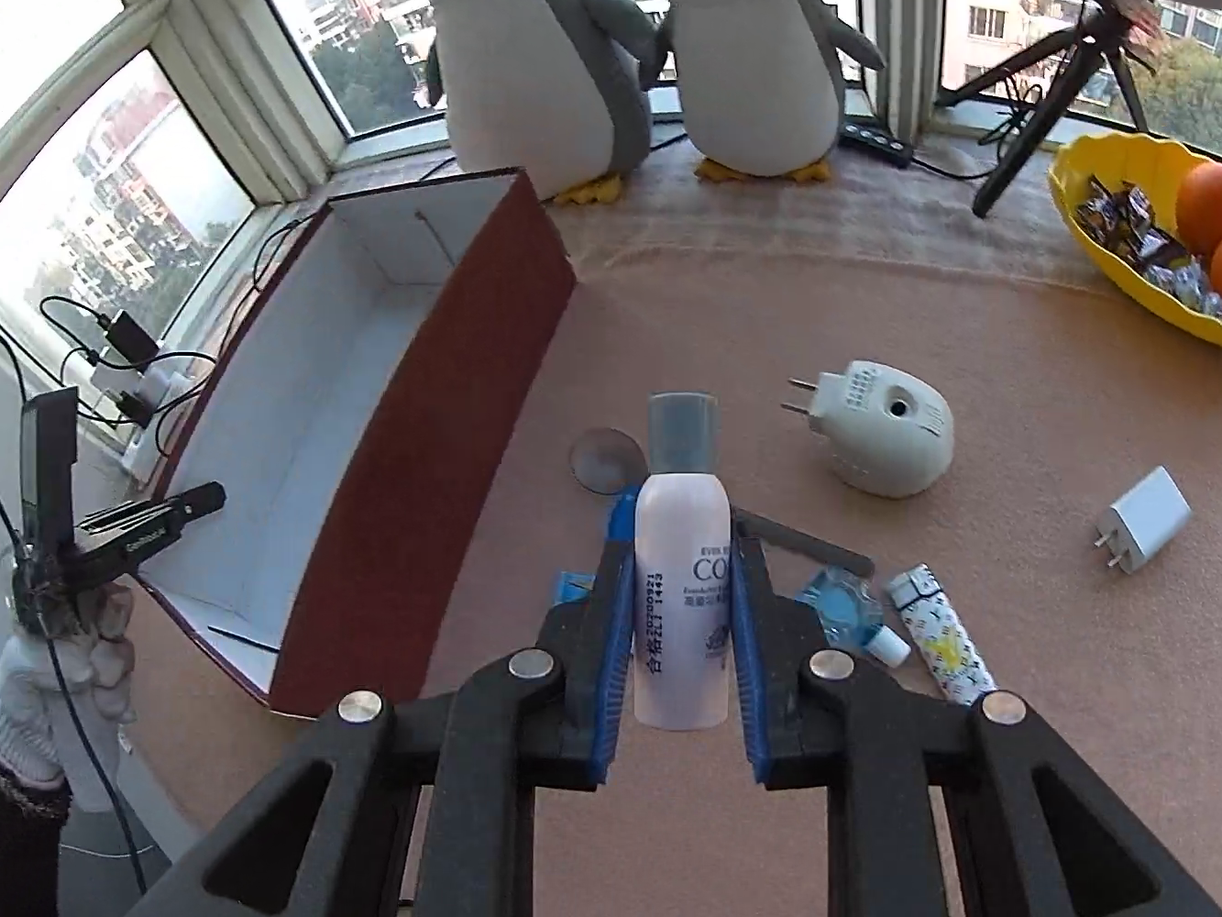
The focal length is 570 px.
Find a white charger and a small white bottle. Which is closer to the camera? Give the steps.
White charger: at (1138, 525), depth ≈ 19.5 cm
Small white bottle: at (685, 521), depth ≈ 11.1 cm
Comparison: 11.1 < 19.5
Closer: small white bottle
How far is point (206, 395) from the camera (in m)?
0.266
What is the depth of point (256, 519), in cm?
31.1
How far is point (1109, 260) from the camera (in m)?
0.255
